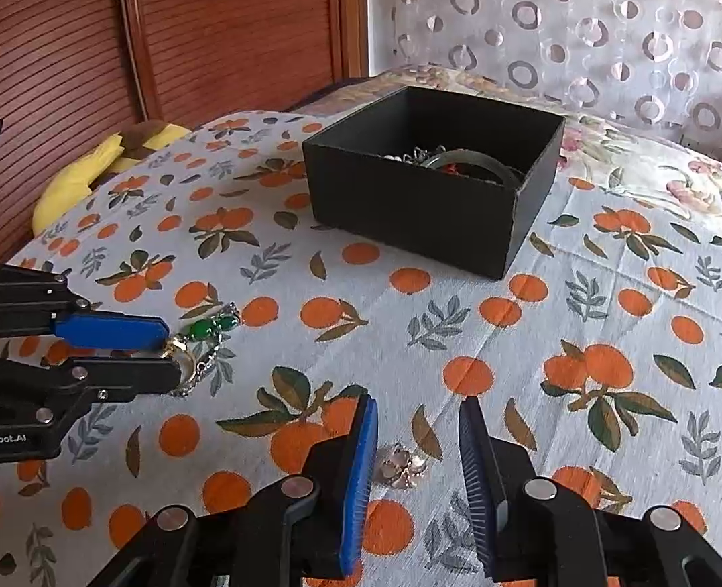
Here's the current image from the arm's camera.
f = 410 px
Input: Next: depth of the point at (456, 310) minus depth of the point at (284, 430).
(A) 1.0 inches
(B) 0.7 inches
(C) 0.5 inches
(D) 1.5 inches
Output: (D) 1.5 inches
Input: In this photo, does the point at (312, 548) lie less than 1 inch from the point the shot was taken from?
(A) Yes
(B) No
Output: (B) No
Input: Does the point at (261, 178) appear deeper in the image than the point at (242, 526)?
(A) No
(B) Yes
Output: (B) Yes
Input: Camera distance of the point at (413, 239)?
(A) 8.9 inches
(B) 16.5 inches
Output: (A) 8.9 inches
